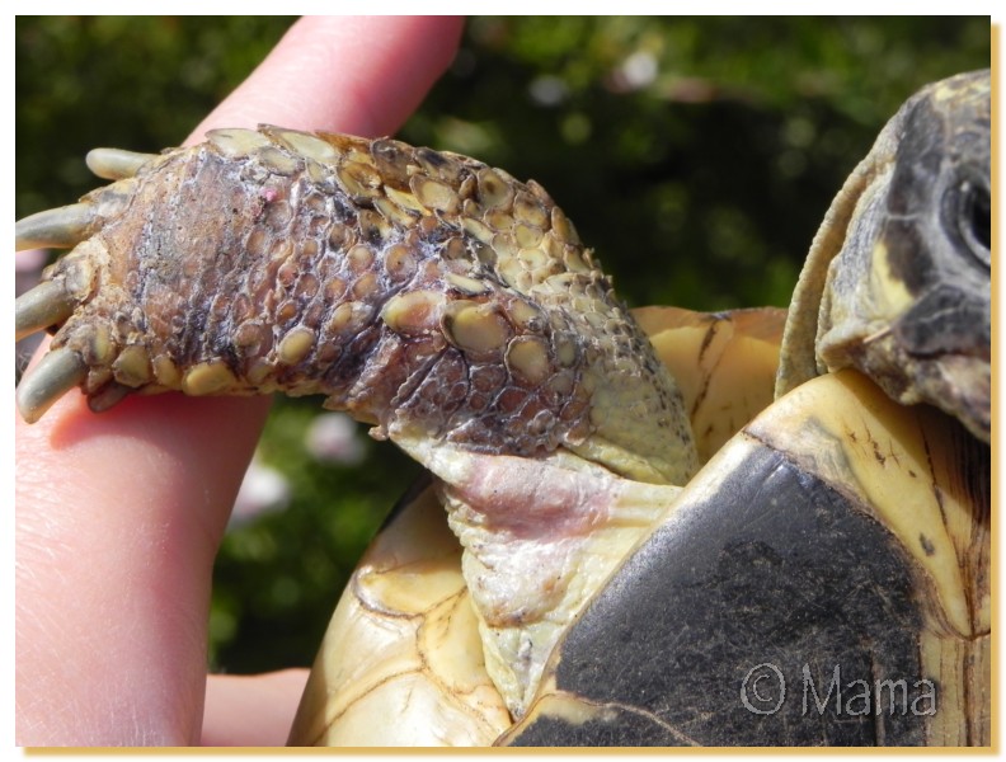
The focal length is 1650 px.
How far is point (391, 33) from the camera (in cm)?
23.9
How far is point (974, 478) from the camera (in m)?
0.156
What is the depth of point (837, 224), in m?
0.165
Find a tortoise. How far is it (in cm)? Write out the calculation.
Location: (588, 431)
Edge pixels: (24, 240), (985, 560)
Size in pixels = sqrt((985 - 24)**2 + (560 - 240)**2) = 1013 px
Actual size ~ 10.5 cm
Distance = focal length * actual size / size in pixels = 1650 * 10.5 / 1013 = 17.1 cm
